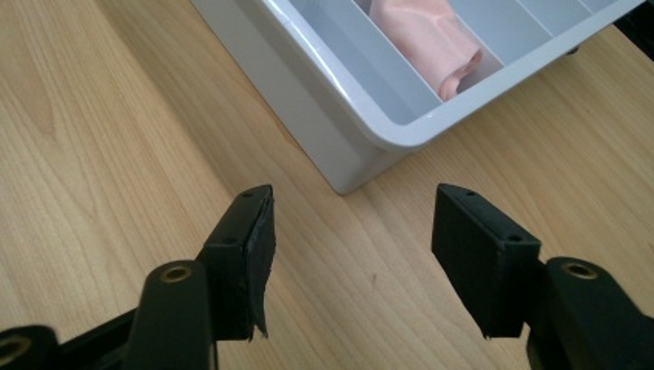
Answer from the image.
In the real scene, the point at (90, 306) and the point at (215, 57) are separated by 155 millimetres, point to point.
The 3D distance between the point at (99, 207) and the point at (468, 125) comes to 236 millimetres.
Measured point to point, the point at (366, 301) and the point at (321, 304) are 25 millimetres apart.
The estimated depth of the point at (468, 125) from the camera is 243 millimetres.
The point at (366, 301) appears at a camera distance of 179 millimetres.
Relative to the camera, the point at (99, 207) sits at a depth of 166 millimetres.
